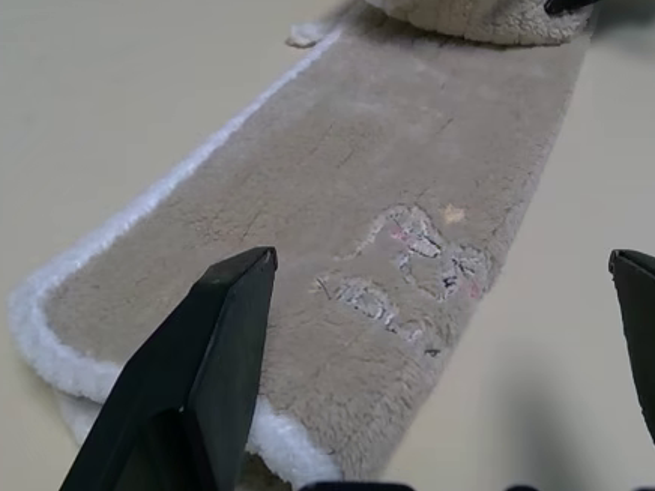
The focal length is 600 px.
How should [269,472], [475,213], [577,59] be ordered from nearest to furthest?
[269,472] < [475,213] < [577,59]

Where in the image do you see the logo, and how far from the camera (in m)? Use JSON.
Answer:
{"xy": [410, 269], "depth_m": 0.184}

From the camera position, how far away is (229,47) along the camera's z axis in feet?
1.05

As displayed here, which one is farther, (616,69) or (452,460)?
(616,69)

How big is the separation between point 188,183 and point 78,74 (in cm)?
12.6

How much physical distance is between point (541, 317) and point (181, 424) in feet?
0.42

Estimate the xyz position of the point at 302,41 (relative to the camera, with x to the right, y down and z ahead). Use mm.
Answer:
(-13, -109, 313)

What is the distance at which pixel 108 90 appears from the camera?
0.980 ft

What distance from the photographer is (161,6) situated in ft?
1.20

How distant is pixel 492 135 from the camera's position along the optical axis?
0.23m

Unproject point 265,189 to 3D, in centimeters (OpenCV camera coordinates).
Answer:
(-2.2, -2.0, 22.1)

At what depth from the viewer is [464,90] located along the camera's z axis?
25.4cm

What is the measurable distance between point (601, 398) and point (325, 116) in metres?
0.16

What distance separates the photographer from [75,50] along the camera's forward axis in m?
0.33

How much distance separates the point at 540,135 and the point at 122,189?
169 millimetres

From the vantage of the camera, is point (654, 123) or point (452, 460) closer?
point (452, 460)

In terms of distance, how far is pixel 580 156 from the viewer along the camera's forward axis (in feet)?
0.74

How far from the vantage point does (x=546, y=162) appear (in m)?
0.22
